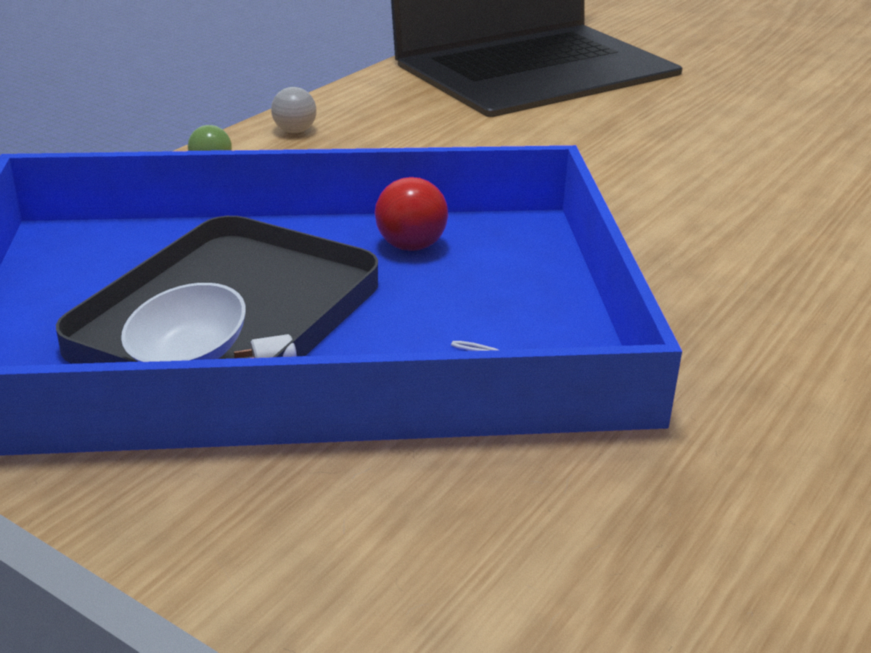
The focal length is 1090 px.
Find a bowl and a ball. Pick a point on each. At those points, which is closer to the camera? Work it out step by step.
Bowl: at (185, 323), depth ≈ 92.6 cm
Ball: at (293, 109), depth ≈ 133.6 cm
Depths: 92.6 < 133.6
Answer: bowl
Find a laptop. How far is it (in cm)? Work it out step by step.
Location: (515, 52)
Edges: (395, 58), (663, 58)
Span in the image = 663 − 395 = 268 px
True span ≈ 39.8 cm
Depth = focal length × true span ÷ span in the image = 1090 × 39.8 ÷ 268 = 161.9 cm
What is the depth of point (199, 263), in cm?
107.6
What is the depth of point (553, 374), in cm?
83.8
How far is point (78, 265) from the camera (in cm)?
107.2
